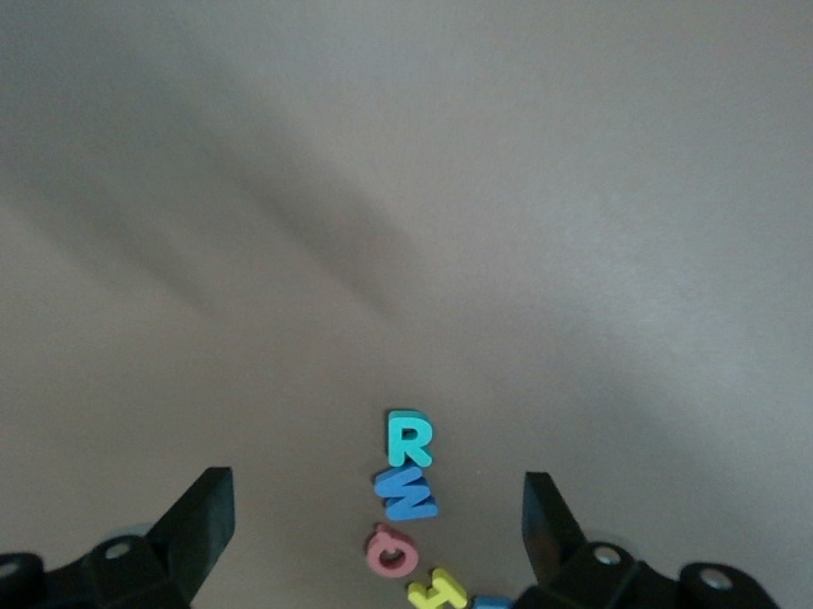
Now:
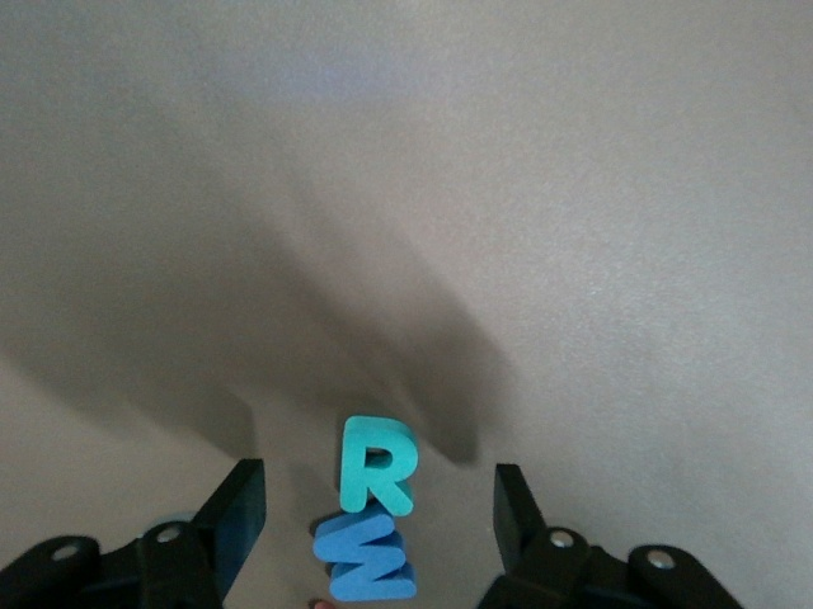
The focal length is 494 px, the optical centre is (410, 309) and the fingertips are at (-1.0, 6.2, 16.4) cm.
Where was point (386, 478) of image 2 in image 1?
[415, 445]
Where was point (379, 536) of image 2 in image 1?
[412, 479]
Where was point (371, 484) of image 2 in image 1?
[406, 449]
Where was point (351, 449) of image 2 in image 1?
[393, 430]
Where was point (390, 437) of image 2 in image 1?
[415, 421]
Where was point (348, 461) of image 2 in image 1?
[392, 436]
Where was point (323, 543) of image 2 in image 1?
[380, 486]
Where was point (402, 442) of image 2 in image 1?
[422, 424]
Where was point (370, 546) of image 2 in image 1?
[408, 486]
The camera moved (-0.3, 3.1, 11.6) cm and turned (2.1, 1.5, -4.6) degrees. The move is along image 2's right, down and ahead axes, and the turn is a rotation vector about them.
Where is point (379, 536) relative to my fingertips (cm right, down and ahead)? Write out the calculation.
Same point in image 1: (412, 479)
Lens distortion: small
Without the rotation = (412, 479) rotated by (-2.1, -1.5, 4.6) degrees = (384, 499)
Disparity in y = 499 - 536 = -37 px
Pixels from centre = 499 - 309 = 190 px
Depth = (focal length · move down - pixels from centre · move ahead) / disparity = (494 · 3.1 - 190 · 11.6) / (-37) = (1531.4 - 2204) / (-37) = -672.6 / (-37) = 18.2 cm
Right of the camera = (x - centre x) · depth / focal length = (379 - 410) · 18.2 / 494 = -1.1 cm
Down from the camera = (y - centre y) · depth / focal length = (536 - 309) · 18.2 / 494 = 8.4 cm
Offset = (right, down, depth) - fingertips = (-1.1, 8.4, 18.2) - (-1.0, 6.2, 16.4) = (-0.1, 2.2, 1.8) cm
Between the fingers? no
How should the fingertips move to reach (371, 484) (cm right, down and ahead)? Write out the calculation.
Same point in image 1: (406, 449)
Lens distortion: small, but the point shifts too little to triangulate reliably
Depth by eye ≈ 16.2 cm
Right of the camera = (x - centre x) · depth / focal length = (371 - 410) · 16.2 / 494 = -1.3 cm
Down from the camera = (y - centre y) · depth / focal length = (484 - 309) · 16.2 / 494 = 5.7 cm
Offset = (right, down, depth) - fingertips = (-1.3, 5.7, 16.2) - (-1.0, 6.2, 16.4) = (-0.3, -0.5, -0.2) cm
Between the fingers? yes
